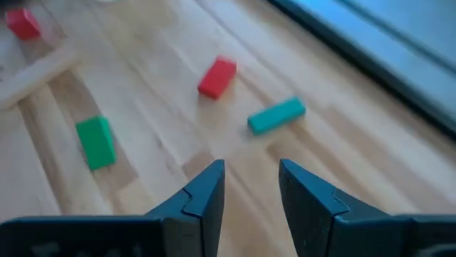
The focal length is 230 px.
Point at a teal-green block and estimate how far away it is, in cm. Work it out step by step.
Location: (276, 116)
Opposite edges: (249, 128), (303, 103)
Span in pixels = sqrt((303 - 249)**2 + (128 - 103)**2) = 60 px
Physical span ~ 7.6 cm
Distance = focal length * physical span / span in pixels = 230 * 7.6 / 60 = 29.1 cm
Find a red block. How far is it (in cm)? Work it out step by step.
Location: (216, 76)
Opposite edges: (207, 71), (228, 85)
Span in pixels = sqrt((228 - 207)**2 + (85 - 71)**2) = 25 px
Physical span ~ 3.5 cm
Distance = focal length * physical span / span in pixels = 230 * 3.5 / 25 = 32.2 cm
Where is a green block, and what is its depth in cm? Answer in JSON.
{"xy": [95, 143], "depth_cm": 27.8}
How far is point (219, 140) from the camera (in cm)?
29.1
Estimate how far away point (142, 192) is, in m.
0.26
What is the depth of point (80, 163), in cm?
27.8
